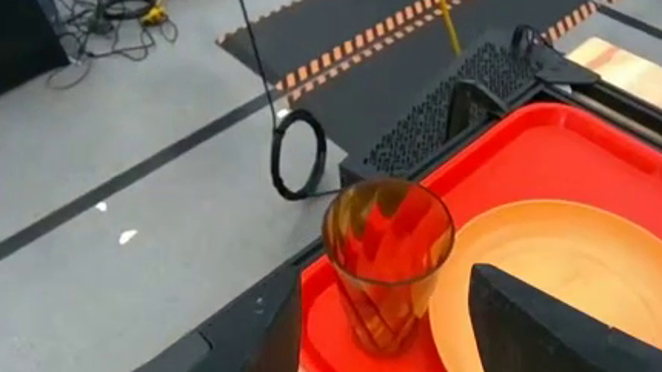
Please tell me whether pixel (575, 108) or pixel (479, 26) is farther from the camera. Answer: pixel (479, 26)
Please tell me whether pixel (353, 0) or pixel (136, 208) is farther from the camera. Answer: pixel (353, 0)
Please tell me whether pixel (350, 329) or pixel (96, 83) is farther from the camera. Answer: pixel (96, 83)
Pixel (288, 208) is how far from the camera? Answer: 1.56m
